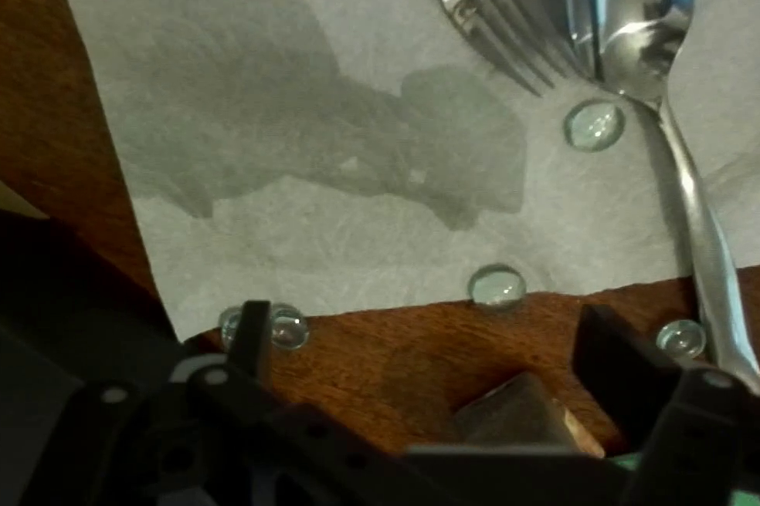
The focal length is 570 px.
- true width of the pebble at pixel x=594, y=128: 0.021 m
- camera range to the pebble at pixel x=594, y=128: 0.203 m
